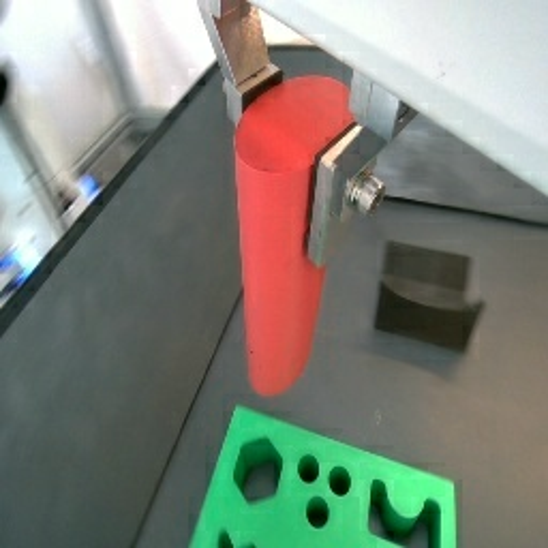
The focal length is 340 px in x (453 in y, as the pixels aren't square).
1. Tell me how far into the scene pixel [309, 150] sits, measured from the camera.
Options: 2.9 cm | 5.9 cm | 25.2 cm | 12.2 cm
12.2 cm
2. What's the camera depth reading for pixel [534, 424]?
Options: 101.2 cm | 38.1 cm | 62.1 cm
38.1 cm
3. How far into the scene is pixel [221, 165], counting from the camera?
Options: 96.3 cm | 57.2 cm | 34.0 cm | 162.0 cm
57.2 cm
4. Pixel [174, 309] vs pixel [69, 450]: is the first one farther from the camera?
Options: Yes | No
Yes
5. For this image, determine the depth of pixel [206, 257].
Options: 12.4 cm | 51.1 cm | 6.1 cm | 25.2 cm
51.1 cm
